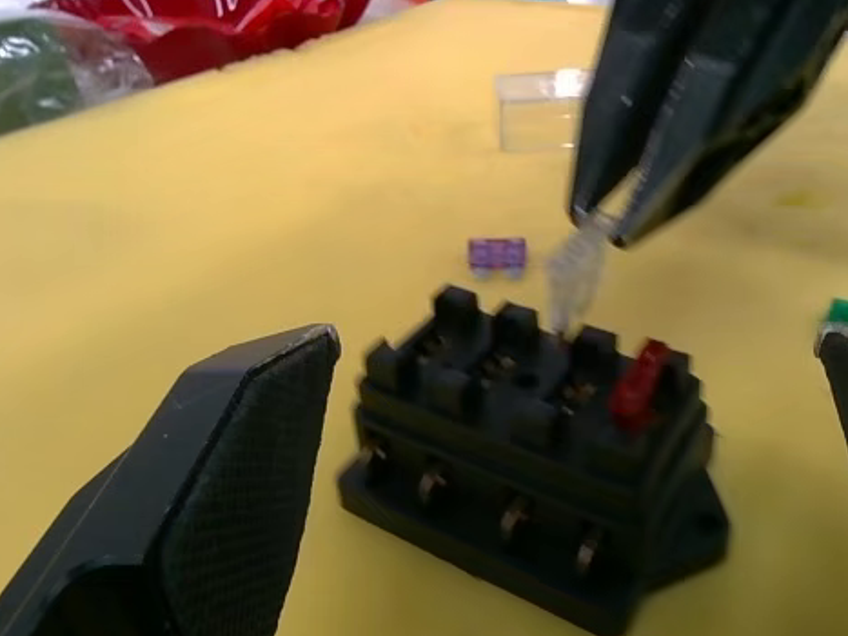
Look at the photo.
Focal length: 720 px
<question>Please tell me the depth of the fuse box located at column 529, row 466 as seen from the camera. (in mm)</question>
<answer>About 130 mm.</answer>
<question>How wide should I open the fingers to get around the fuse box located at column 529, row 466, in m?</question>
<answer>Around 0.053 m, I'd say.</answer>
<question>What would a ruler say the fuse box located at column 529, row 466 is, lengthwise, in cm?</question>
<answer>About 7.8 cm.</answer>
